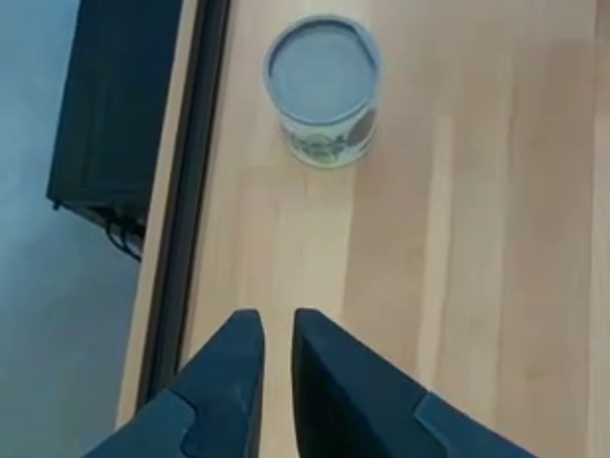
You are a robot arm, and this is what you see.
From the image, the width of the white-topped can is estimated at 0.058 m.
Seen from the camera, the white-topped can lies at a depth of 0.358 m.
